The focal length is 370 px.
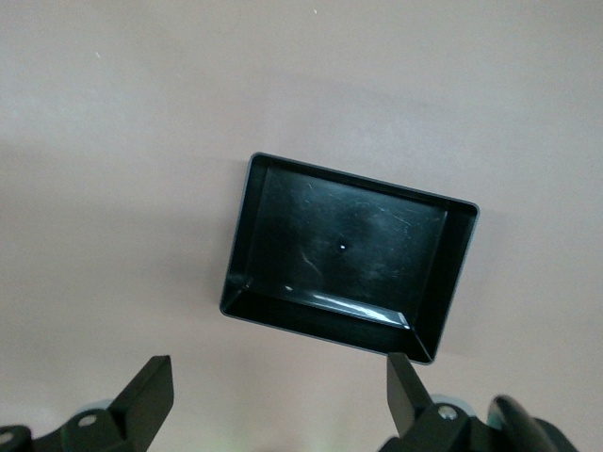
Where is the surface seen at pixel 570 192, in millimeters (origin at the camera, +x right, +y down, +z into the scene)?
(423, -55, 573)

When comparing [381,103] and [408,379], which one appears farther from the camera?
[381,103]

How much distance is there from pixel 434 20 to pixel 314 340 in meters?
0.550

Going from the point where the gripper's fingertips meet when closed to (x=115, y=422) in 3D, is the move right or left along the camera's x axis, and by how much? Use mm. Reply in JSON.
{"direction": "left", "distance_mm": 45}

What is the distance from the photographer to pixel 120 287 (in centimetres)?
64.1

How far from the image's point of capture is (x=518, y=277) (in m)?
0.597

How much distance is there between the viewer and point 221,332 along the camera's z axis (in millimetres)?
641

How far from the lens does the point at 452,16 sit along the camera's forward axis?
550mm

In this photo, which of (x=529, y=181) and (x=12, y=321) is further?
(x=12, y=321)

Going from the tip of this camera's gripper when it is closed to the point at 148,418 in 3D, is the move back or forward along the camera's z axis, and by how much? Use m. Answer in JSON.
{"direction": "back", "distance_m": 0.039}

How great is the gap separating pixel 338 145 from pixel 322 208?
0.344 feet

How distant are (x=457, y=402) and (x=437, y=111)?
496 mm

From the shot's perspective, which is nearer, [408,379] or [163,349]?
[408,379]

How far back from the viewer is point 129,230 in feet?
2.052

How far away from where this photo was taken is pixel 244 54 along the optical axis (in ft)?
1.891

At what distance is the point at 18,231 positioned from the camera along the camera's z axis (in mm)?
638

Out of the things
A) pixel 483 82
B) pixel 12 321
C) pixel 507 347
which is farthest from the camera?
pixel 12 321

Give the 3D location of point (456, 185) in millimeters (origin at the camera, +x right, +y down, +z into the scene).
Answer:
(245, -68, 585)

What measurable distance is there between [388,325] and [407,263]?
0.110 m

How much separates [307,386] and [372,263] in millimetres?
250

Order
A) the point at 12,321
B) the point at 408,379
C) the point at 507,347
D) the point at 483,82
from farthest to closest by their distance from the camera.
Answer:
the point at 12,321 > the point at 507,347 > the point at 483,82 > the point at 408,379

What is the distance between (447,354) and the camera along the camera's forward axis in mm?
623

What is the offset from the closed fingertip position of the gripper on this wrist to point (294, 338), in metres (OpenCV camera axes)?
(-0.006, 0.134, 0.470)

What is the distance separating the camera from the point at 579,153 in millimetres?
564

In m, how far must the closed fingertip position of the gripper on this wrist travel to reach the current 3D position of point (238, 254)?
0.414

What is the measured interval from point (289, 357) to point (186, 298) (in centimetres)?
20.9

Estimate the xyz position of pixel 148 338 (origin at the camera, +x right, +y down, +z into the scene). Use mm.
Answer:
(-279, 199, 650)
